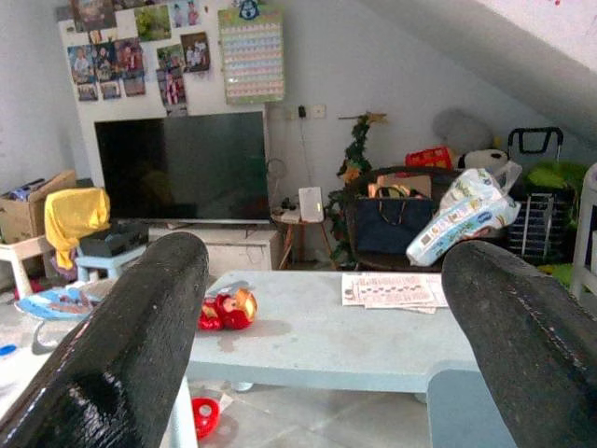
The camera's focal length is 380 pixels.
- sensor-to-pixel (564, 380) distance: 6.0 centimeters
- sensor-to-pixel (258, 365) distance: 83.6 centimeters
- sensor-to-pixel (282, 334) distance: 94.2 centimeters
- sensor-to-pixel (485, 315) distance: 8.4 centimeters
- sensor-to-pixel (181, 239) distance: 9.7 centimeters
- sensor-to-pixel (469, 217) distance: 138.5 centimeters
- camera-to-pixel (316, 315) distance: 101.6 centimeters
